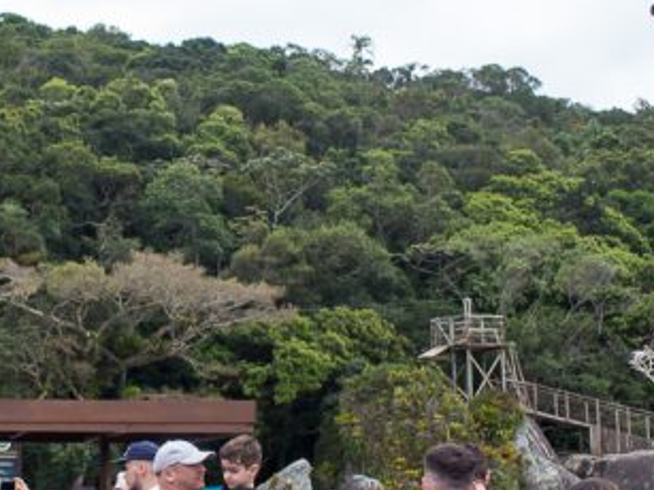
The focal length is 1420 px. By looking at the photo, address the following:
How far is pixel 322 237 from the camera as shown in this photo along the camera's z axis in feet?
147

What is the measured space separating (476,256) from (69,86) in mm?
20094

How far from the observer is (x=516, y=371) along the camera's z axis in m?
40.3

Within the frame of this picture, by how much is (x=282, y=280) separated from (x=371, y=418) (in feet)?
29.4

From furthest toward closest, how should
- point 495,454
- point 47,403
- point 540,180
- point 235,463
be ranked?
point 540,180
point 495,454
point 47,403
point 235,463

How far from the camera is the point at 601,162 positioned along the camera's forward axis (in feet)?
199

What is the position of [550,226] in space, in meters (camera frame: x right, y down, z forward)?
(7.93, -0.65, 52.55)

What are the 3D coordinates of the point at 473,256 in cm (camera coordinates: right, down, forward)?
(486, 40, 4871)

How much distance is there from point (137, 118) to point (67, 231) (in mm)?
8926

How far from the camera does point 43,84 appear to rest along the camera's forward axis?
205 ft

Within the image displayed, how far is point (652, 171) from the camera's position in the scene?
196 feet

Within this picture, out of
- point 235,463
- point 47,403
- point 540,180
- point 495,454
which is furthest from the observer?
point 540,180

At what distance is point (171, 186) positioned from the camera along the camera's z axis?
48.1 meters

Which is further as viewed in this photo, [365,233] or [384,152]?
[384,152]

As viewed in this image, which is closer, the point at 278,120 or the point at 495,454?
the point at 495,454

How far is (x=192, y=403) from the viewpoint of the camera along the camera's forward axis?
1420 centimetres

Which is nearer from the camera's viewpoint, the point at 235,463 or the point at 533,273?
the point at 235,463

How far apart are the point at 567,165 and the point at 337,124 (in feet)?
34.2

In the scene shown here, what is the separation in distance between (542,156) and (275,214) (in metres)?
18.7

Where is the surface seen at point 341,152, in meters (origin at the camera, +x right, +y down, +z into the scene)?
(0.60, -3.95, 61.28)

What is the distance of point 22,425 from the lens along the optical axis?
1407cm

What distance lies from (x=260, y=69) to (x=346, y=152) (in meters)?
12.9

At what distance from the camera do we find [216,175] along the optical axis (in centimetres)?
5202
